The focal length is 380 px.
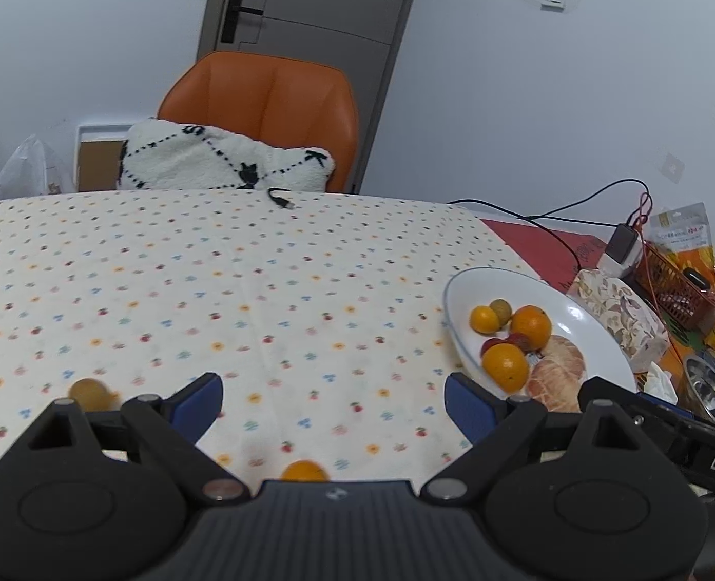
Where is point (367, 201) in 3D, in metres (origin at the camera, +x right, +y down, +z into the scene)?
(0.015, -0.124, 0.527)

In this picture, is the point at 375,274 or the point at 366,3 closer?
the point at 375,274

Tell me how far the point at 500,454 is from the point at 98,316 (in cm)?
27.0

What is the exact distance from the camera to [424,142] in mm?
1434

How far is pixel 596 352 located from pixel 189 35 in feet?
5.296

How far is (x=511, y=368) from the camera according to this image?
250 millimetres

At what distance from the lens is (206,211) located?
1.284ft

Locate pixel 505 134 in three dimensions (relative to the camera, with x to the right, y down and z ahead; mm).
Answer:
(474, -490, 1071)

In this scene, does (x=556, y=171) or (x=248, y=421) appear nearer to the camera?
(x=248, y=421)

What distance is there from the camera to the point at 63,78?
993 millimetres

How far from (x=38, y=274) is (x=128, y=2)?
142.1 cm

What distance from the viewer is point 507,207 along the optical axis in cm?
110.1

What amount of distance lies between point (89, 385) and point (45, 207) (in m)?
0.296

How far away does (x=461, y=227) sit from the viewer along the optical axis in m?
0.542

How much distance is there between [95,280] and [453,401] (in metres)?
0.282

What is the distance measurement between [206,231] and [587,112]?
97.2cm

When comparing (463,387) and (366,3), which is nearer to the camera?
(463,387)

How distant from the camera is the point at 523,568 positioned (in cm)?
4.1

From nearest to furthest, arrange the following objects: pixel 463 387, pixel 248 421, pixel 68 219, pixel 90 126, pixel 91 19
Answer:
pixel 463 387 → pixel 248 421 → pixel 68 219 → pixel 91 19 → pixel 90 126

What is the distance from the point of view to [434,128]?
136.9 centimetres

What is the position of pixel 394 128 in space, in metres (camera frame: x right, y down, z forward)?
(0.173, -0.730, 1.609)

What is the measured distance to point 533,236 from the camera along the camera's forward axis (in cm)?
61.3

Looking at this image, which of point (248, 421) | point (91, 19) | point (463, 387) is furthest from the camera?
point (91, 19)
